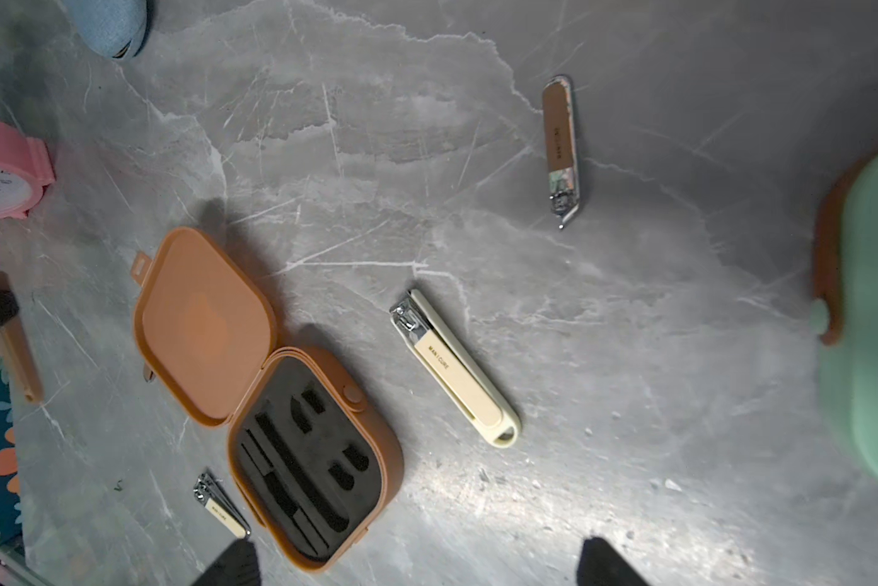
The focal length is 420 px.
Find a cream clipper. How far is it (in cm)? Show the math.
Position in the image: (456, 366)
Edges: (400, 300), (512, 443)
Size in pixels = √((512 - 400)² + (443 - 300)²) = 182 px
Real size ≈ 8.7 cm
Distance = focal length · real size / size in pixels = 420 · 8.7 / 182 = 20.1 cm
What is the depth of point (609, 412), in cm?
18.7
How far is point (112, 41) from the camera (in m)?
0.297
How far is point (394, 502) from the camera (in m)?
0.245
